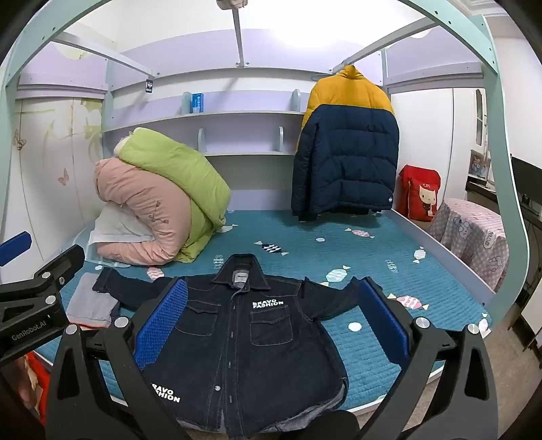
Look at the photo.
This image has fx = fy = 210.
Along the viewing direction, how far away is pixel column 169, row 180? 75.6 cm
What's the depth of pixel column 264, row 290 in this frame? 66.2 cm
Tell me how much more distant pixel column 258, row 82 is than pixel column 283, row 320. 48.8 cm
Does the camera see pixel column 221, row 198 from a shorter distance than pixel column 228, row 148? Yep
